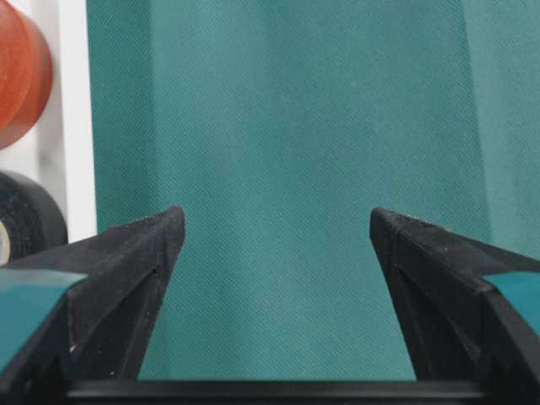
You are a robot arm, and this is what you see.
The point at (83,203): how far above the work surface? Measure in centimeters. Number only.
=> 4.0
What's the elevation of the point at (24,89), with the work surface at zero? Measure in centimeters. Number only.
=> 2.0
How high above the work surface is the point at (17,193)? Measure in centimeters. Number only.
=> 1.9
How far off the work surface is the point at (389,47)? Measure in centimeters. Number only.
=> 0.0
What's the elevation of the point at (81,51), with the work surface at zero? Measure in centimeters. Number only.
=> 4.0
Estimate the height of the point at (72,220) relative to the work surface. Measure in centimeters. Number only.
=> 4.1
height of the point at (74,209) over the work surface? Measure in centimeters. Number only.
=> 4.0
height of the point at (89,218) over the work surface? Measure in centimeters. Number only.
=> 4.0
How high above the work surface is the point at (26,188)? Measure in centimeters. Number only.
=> 1.8
